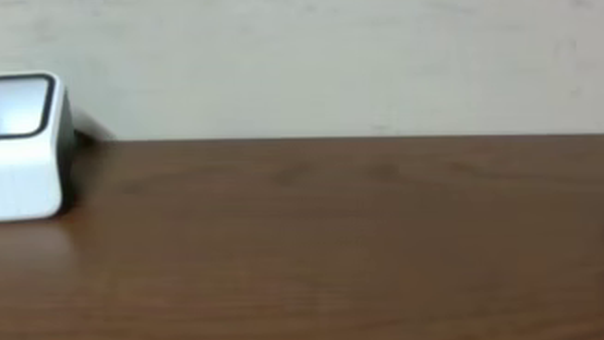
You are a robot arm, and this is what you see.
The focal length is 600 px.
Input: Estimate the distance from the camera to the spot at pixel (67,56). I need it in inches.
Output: In this image, the depth of the spot at pixel (67,56) is roughly 22.5 inches.
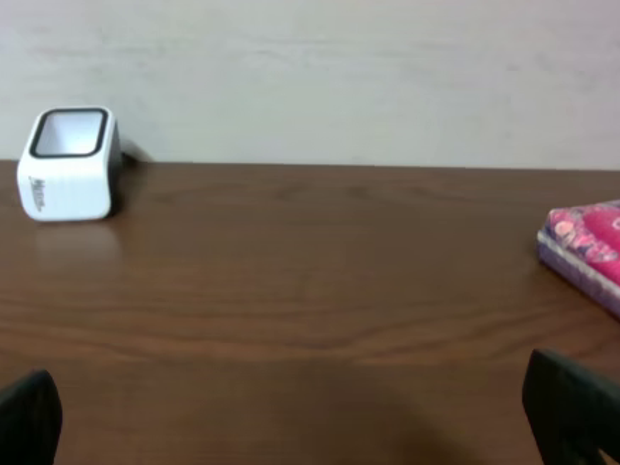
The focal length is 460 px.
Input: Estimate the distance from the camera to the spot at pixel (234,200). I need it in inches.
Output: In this image, the depth of the spot at pixel (234,200) is roughly 20.5 inches.
